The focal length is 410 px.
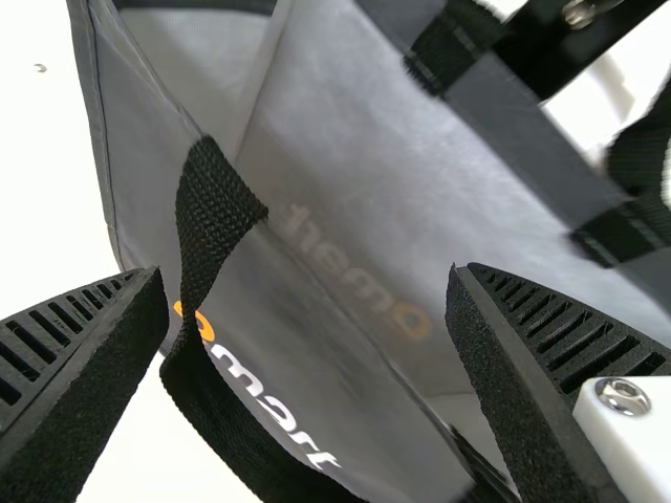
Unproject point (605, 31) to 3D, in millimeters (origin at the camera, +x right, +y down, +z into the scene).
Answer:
(112, -91, 169)

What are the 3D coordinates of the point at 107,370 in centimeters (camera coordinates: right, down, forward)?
(-4.6, 2.4, 8.2)

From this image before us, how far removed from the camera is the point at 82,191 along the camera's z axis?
1.561 ft

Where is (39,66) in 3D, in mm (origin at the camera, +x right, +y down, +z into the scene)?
(-375, -233, 514)

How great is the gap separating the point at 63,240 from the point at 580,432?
513 mm

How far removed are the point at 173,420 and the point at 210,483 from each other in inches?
2.89

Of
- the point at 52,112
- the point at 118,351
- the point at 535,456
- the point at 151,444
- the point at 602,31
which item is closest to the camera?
the point at 535,456

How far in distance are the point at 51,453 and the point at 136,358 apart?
0.105 feet

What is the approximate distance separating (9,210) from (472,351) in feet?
1.70

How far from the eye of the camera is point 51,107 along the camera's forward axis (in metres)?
0.50

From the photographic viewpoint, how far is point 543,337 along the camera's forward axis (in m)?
0.08

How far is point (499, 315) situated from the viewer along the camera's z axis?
0.09m

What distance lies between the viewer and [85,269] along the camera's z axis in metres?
0.45

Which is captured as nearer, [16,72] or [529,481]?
[529,481]

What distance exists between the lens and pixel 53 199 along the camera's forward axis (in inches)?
18.08

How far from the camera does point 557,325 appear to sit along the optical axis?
0.08m

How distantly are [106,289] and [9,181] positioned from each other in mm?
472

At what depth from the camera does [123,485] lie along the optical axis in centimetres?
38.5

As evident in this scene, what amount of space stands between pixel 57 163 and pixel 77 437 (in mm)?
511

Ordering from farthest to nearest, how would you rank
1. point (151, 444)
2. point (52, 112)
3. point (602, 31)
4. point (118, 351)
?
1. point (52, 112)
2. point (151, 444)
3. point (602, 31)
4. point (118, 351)

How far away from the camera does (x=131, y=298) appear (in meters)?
0.10

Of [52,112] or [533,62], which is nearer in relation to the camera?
[533,62]

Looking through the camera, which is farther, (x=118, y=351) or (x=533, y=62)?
(x=533, y=62)
